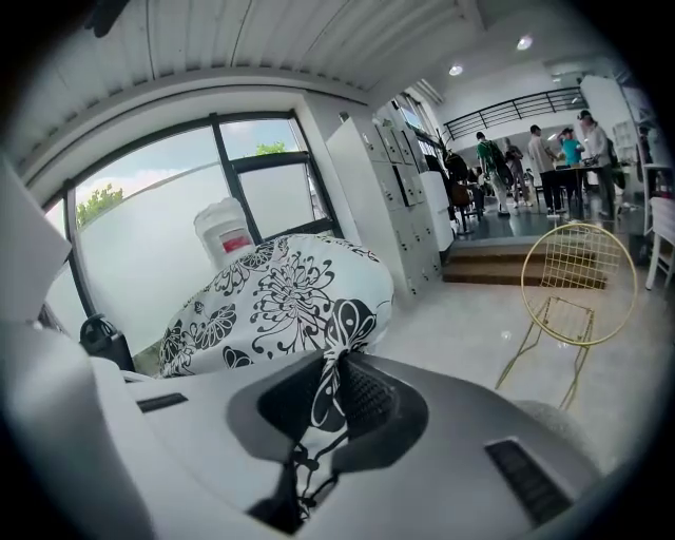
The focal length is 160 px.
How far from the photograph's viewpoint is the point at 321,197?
1656 millimetres

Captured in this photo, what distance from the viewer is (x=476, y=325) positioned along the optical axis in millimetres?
942

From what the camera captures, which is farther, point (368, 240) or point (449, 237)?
point (449, 237)

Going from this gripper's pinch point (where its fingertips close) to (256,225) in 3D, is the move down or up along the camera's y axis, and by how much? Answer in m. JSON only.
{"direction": "up", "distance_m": 0.469}

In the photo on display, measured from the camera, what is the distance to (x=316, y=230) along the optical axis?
1634mm

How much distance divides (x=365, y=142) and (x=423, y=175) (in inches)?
35.93

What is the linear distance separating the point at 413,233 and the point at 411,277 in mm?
426

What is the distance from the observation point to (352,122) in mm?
1017

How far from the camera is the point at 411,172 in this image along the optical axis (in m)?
1.439

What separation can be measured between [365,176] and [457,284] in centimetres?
144.9

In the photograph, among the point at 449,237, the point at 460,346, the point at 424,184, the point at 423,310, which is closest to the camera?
the point at 460,346

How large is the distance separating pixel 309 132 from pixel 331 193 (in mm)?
741

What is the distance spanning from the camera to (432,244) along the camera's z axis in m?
1.654

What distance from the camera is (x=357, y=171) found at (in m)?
1.237

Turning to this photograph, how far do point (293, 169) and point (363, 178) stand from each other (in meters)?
0.808

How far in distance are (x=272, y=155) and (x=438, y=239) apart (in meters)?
2.073

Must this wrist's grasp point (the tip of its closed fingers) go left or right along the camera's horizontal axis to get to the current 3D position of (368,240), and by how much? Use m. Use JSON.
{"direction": "right", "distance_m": 0.335}

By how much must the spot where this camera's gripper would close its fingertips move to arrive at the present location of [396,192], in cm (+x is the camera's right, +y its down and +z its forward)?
(54.8, -74.3, 116.4)

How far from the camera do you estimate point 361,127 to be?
1.059 metres

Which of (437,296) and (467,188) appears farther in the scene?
(467,188)

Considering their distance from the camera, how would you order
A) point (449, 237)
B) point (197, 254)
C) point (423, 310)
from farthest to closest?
point (449, 237), point (423, 310), point (197, 254)

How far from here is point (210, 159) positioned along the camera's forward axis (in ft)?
3.422

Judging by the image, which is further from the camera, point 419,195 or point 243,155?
point 419,195

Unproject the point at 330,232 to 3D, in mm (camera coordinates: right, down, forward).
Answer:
(-46, -440, 1802)

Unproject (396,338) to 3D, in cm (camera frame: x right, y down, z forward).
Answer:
(50.4, 55.3, 120.2)

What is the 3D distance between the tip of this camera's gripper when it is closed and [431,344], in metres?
1.251

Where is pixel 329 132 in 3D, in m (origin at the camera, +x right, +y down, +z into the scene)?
(-0.052, -1.454, 1.361)
